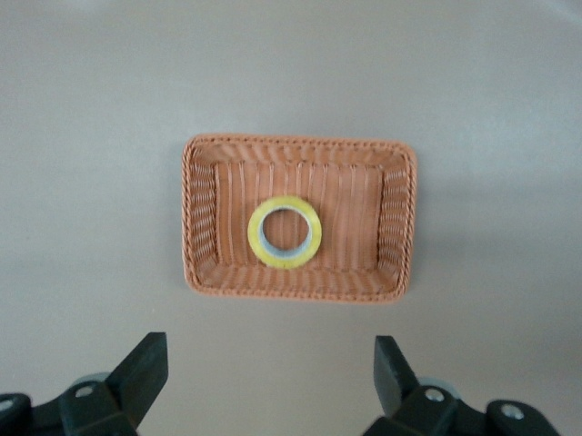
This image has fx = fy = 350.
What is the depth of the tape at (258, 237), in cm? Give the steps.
Physical span ≈ 11.4 cm
Edges: (247, 232), (321, 232)
Apparent span = 321 - 247 = 74 px
Depth = focal length × physical span / apparent span = 350 × 11.4 / 74 = 53.9 cm
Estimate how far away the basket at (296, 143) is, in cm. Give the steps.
Physical span ≈ 34.6 cm
Edges: (182, 212), (413, 223)
Apparent span = √((413 - 182)² + (223 - 212)²) = 231 px
Depth = focal length × physical span / apparent span = 350 × 34.6 / 231 = 52.4 cm
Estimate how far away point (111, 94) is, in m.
0.57
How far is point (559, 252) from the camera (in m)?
0.59
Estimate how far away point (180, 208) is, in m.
0.59
